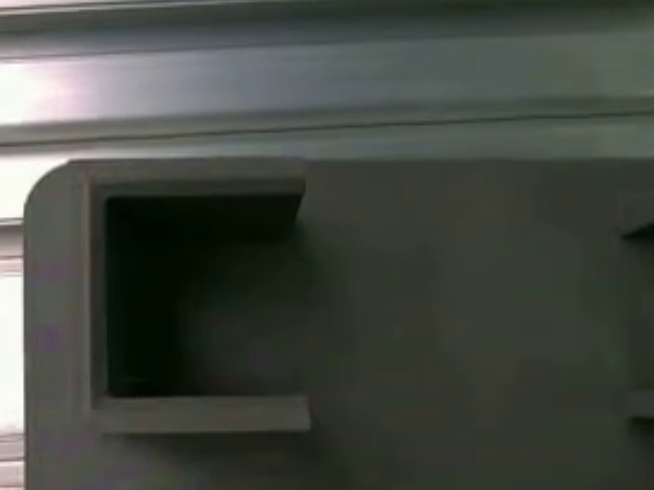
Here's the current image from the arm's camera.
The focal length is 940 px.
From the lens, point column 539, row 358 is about 17 centimetres away.
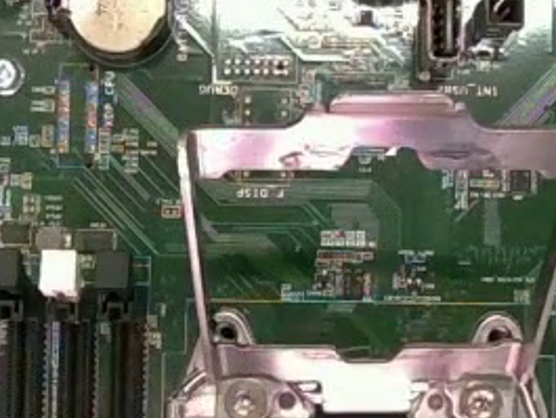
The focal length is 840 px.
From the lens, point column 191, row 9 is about 17 centimetres away.
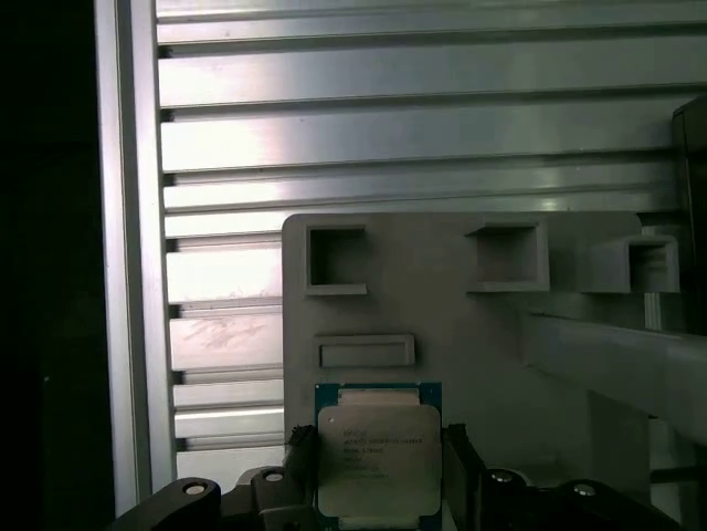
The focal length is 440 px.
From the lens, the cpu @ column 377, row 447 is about 15 centimetres away.
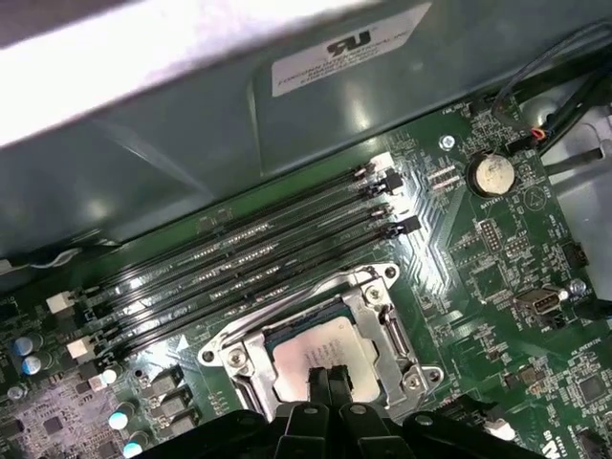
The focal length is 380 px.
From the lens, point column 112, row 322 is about 17 centimetres away.
